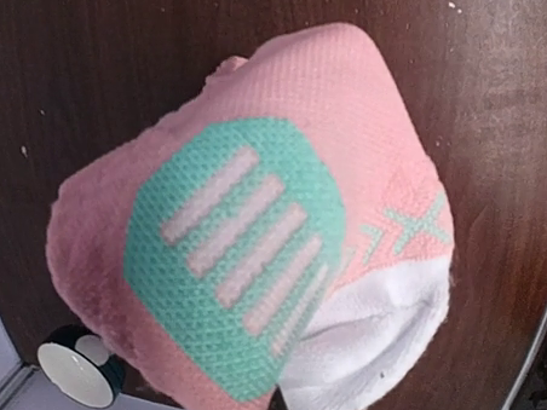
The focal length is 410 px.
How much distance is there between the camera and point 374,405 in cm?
41.5

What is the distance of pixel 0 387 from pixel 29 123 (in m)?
0.477

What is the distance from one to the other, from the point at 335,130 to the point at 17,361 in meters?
0.729

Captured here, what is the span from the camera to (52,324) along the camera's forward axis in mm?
484

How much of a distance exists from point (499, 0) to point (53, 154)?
0.411m

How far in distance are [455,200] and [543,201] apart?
79mm

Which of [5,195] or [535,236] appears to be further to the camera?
[5,195]

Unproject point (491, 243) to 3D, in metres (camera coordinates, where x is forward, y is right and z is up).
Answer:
(0.310, 0.184, -0.033)

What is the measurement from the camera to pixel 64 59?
0.317 m

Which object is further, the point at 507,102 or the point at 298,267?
the point at 507,102

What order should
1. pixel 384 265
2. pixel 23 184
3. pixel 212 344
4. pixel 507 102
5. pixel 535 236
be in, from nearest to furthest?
pixel 212 344, pixel 384 265, pixel 507 102, pixel 535 236, pixel 23 184

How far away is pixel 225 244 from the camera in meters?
0.070

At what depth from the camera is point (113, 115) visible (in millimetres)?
332

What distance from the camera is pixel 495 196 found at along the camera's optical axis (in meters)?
0.293

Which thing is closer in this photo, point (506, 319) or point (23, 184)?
point (506, 319)

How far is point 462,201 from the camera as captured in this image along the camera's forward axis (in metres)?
0.301

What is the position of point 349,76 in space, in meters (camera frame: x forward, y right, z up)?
(0.088, 0.017, 0.029)

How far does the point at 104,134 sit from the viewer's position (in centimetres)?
34.2

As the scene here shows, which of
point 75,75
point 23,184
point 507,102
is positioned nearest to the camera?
point 507,102

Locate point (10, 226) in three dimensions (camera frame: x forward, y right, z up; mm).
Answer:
(423, -318, -29)

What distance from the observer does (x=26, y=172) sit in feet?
1.251

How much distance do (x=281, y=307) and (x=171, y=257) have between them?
0.071 feet

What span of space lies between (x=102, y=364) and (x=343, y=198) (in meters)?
0.418
